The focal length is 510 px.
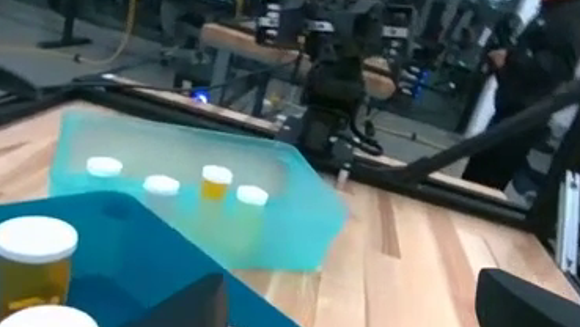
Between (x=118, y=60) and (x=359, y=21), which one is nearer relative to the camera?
(x=359, y=21)

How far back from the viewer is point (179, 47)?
492.2 cm

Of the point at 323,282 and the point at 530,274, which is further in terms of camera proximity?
the point at 530,274

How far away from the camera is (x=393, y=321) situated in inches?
17.29

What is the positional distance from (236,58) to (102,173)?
177.3 centimetres

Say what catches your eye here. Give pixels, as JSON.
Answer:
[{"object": "person", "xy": [547, 44]}]

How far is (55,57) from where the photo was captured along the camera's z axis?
13.911ft

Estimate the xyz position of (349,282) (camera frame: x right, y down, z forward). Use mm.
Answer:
(58, 115, 483)

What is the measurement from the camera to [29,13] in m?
5.07

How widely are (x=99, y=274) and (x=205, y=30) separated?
69.66 inches

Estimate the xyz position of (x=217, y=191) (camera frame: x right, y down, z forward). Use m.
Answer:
(-0.069, 0.027, 0.487)

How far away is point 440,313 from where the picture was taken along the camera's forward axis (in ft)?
1.54

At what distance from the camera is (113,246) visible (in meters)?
0.39

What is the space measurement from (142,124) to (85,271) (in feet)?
0.71

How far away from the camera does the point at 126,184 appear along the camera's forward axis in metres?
0.42

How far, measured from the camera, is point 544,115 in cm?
73.2

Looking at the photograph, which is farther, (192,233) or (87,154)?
(87,154)

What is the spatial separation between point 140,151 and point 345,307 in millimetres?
285
